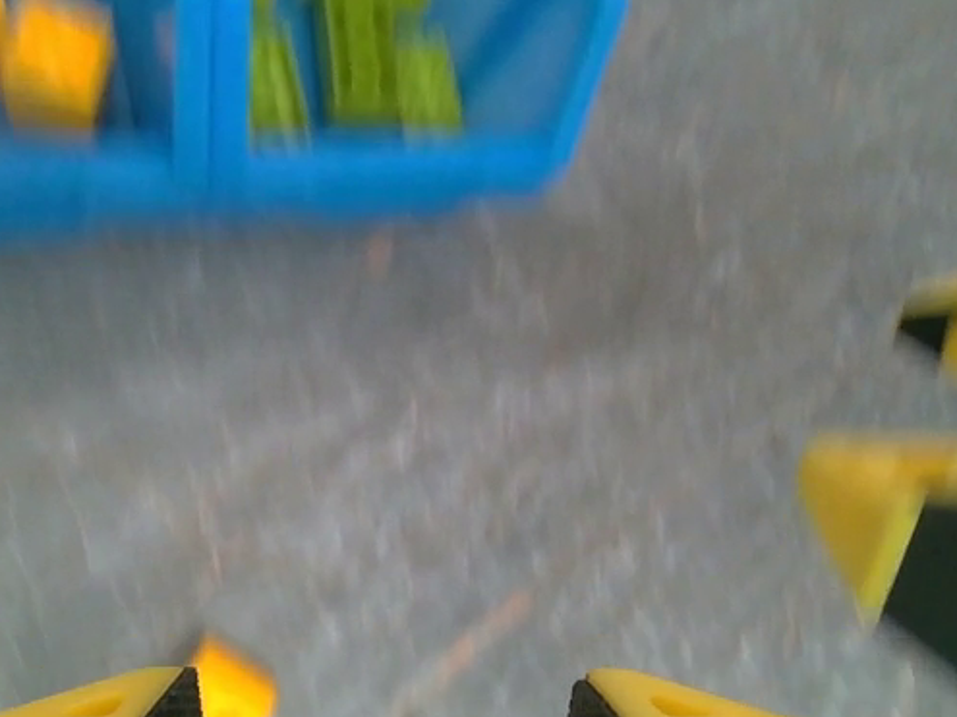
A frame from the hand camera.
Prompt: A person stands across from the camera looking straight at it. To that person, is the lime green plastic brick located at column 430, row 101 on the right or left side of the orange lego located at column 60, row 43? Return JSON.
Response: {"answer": "left"}

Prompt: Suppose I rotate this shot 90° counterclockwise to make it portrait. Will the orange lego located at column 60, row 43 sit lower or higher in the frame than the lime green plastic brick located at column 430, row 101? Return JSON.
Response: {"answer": "lower"}

